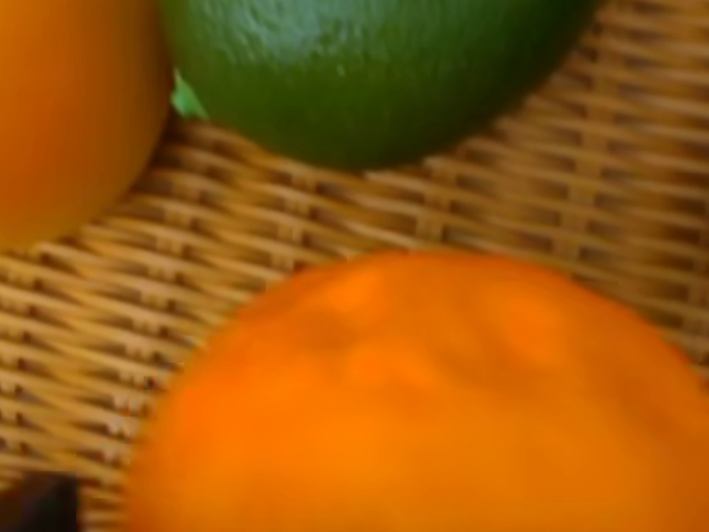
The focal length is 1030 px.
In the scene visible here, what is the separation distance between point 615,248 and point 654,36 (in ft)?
0.139

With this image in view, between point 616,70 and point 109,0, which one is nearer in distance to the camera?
point 109,0

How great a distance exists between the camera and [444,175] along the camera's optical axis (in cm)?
20.6

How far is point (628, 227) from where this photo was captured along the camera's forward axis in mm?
203

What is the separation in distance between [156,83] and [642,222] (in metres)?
0.097

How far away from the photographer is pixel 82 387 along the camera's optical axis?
0.216m

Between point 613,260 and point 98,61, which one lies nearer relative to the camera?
point 98,61

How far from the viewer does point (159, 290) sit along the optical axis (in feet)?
0.701

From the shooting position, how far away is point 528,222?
20.4cm

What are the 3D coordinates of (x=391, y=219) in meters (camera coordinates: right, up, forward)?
(0.008, 0.009, 0.208)

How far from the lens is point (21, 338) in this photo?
0.708 feet

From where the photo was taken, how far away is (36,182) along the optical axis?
0.574 feet

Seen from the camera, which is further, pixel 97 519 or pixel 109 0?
pixel 97 519

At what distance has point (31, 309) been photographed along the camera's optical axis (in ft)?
0.712

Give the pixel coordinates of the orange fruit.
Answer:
[444,475]

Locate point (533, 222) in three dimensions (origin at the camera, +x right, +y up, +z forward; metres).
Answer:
(0.036, 0.009, 0.204)

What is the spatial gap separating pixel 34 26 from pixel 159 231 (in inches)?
2.31

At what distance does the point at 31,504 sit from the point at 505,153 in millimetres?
124
